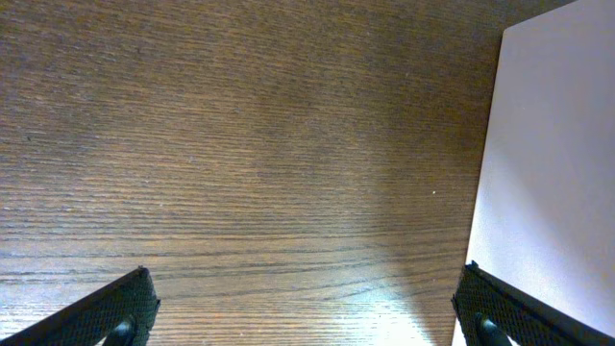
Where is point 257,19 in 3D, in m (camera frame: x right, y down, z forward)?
(-0.023, -0.069, 0.138)

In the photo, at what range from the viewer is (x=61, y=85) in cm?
12.8

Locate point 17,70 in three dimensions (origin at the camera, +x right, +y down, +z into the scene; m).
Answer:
(-0.117, -0.041, 0.124)

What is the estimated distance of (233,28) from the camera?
137 millimetres

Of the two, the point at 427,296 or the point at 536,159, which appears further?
the point at 427,296

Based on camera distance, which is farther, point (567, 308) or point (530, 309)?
point (567, 308)

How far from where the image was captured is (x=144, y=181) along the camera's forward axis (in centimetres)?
13.8

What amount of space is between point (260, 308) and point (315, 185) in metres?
0.067

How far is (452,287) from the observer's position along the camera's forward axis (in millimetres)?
175

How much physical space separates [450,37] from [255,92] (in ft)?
0.334

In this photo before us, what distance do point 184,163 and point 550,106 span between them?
0.159 m

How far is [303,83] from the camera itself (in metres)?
0.146

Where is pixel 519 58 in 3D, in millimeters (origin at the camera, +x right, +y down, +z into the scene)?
(100, -55, 147)

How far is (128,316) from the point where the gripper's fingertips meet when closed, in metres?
0.049

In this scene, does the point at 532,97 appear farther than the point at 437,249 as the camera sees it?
No

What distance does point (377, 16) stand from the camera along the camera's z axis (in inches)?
5.83

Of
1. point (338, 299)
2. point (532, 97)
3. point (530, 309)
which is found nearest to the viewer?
point (530, 309)

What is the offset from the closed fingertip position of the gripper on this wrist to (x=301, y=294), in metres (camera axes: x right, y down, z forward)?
(-0.003, 0.028, 0.063)

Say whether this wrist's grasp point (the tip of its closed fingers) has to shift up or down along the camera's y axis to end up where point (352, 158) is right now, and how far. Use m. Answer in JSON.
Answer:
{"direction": "up", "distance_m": 0.041}

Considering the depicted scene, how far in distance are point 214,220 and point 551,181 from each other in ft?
0.477

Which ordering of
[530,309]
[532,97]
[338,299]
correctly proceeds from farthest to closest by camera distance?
[338,299] > [532,97] > [530,309]

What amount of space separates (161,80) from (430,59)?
0.419 ft

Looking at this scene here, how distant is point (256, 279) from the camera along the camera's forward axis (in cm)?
15.3

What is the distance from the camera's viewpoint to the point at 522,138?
5.57 inches

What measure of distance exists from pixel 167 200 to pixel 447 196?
14.1cm

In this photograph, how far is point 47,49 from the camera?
125mm

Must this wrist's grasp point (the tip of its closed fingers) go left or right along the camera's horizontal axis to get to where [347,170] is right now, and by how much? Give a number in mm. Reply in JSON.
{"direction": "right", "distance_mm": 20}
